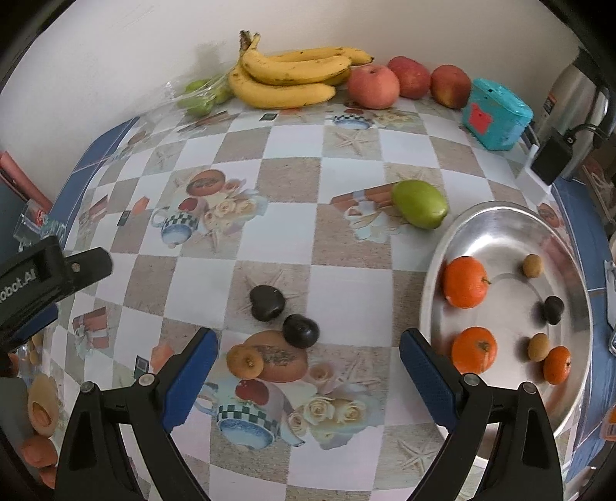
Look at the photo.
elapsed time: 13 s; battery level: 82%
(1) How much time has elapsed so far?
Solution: 13 seconds
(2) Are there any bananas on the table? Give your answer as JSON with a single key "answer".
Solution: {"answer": "yes"}
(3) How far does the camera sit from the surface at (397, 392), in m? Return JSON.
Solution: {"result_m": 0.145}
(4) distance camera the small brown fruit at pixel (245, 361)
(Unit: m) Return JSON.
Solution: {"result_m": 0.145}
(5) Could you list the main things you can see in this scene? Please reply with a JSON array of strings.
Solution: ["bananas", "red fruits", "green fruits", "small orange fruits", "small brown fruits", "small dark fruits", "metal bowl", "checkered tablecloth", "teal box", "metallic flask", "black gripper fingers"]
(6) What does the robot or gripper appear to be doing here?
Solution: It seems to be sorting or moving small fruits between the table and a metal bowl.
